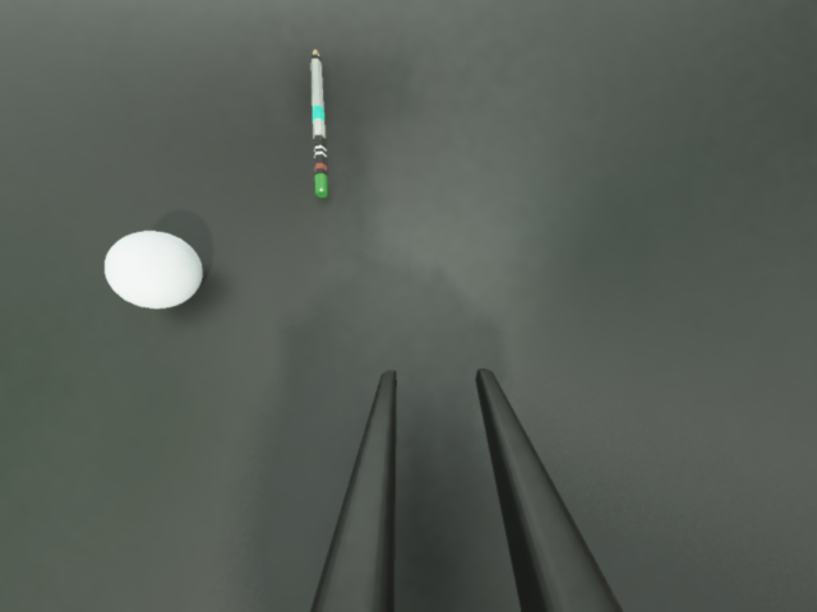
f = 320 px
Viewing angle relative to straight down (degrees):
21
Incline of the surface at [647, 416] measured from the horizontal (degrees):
0
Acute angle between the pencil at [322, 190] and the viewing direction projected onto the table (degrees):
9
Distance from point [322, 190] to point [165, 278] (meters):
0.099
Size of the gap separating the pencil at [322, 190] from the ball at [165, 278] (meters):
0.077
